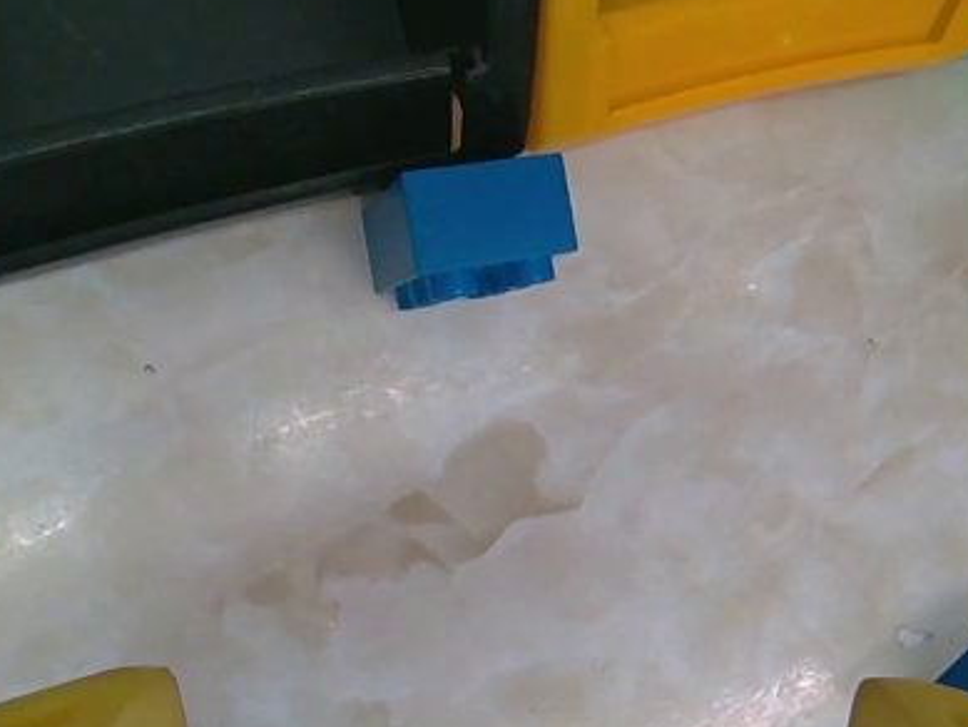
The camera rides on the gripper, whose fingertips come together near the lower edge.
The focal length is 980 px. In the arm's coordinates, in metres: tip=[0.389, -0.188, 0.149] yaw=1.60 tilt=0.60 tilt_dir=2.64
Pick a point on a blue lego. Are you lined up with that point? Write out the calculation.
Blue lego: at (466, 232)
Where the gripper would land if it went straight down: (320, 551)
Offset right in the image ~ 0.019 m
Offset up in the image ~ 0.063 m
Image right, in the arm's axes = (cos(yaw), sin(yaw)) = (cos(1.60), sin(1.60)) = (-0.029, 1.000)
Image up, in the arm's axes = (-sin(yaw), cos(yaw)) = (-1.000, -0.029)
Move = offset right * image right + offset up * image up = 0.019 * (-0.029, 1.000) + 0.063 * (-1.000, -0.029) = (-0.064, 0.017) m
Goal = tip + move = (0.389, -0.188) + (-0.064, 0.017) = (0.325, -0.171) m
Distance to move = sqrt((-0.064)**2 + 0.017**2) = 0.066 m
Lined up (within 0.02 m)? 0.066 >= 0.02, so no
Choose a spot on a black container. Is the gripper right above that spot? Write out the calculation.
Black container: at (63, 8)
Where the gripper would land if it went straight down: (320, 551)
Offset right in the image ~ -0.057 m
Offset up in the image ~ 0.115 m
Image right, in the arm's axes = (cos(yaw), sin(yaw)) = (cos(1.60), sin(1.60)) = (-0.029, 1.000)
Image up, in the arm's axes = (-sin(yaw), cos(yaw)) = (-1.000, -0.029)
Move = offset right * image right + offset up * image up = -0.057 * (-0.029, 1.000) + 0.115 * (-1.000, -0.029) = (-0.113, -0.060) m
Goal = tip + move = (0.389, -0.188) + (-0.113, -0.060) = (0.276, -0.248) m
Distance to move = sqrt((-0.113)**2 + (-0.060)**2) = 0.128 m
Lined up (within 0.02 m)? 0.128 >= 0.02, so no
